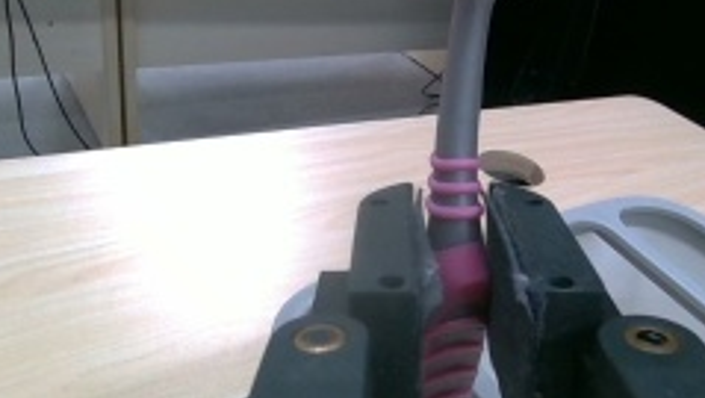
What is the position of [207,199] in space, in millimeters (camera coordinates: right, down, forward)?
(-80, 0, 364)

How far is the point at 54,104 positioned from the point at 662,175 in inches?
49.96

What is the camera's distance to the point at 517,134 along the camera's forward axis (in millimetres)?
502

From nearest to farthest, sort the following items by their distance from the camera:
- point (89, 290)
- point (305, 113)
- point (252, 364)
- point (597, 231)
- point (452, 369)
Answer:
point (452, 369)
point (597, 231)
point (252, 364)
point (89, 290)
point (305, 113)

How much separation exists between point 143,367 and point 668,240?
20.3 cm

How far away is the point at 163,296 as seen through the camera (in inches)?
11.71

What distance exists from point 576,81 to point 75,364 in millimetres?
1512

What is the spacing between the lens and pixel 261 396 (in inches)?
2.50

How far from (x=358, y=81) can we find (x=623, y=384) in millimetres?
1985

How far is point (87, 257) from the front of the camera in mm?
311

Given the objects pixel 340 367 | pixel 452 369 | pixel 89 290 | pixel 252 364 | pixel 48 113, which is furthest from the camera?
pixel 48 113

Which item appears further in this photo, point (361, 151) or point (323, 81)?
point (323, 81)

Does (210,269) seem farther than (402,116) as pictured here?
No

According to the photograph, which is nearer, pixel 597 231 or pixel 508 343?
pixel 508 343

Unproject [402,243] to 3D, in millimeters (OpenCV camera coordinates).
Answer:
(7, 6, 88)

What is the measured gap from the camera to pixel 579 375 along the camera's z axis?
77 mm

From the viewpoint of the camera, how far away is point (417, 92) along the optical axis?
2.084 metres

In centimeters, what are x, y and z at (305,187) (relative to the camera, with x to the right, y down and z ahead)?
(-2.8, -0.7, 38.9)

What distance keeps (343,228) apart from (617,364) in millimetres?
297

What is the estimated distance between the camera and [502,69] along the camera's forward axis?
4.857ft

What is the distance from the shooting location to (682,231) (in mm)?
199

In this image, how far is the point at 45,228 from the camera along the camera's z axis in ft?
1.064

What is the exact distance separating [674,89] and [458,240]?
4.876ft
